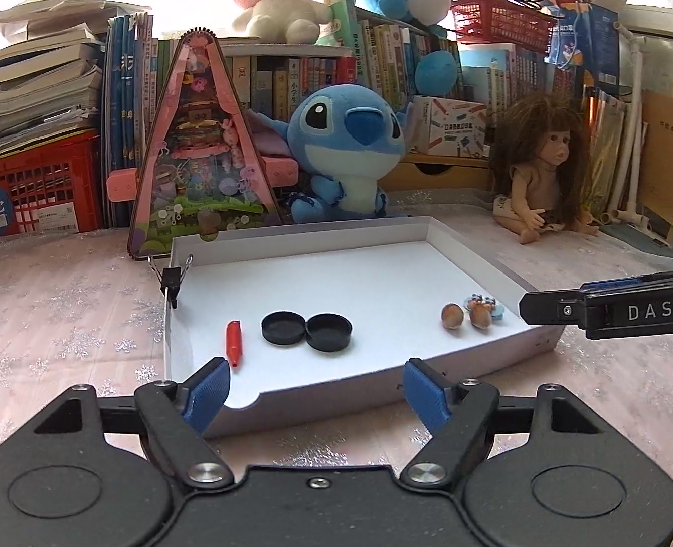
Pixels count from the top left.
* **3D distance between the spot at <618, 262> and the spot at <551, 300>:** 0.43 m
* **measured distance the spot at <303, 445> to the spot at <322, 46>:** 0.50 m
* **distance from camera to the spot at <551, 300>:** 0.18 m
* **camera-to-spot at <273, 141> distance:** 0.44 m
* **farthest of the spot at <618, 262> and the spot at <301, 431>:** the spot at <618, 262>
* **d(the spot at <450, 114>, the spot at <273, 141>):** 0.30 m
